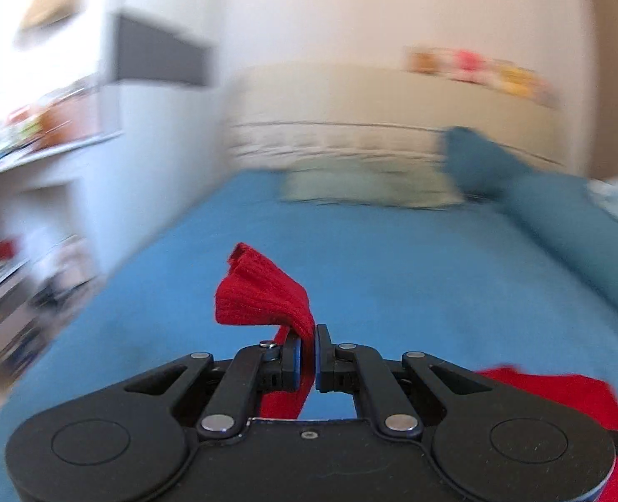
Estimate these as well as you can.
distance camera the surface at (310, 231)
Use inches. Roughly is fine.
Approx. 34 in

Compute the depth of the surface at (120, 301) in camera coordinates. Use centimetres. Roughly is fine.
Approx. 49 cm

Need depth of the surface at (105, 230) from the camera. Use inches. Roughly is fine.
Approx. 29 in

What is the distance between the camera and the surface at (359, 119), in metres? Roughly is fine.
Approx. 1.36 m

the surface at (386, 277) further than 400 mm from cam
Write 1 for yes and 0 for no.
1

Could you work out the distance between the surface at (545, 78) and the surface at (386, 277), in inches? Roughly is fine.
Approx. 67 in

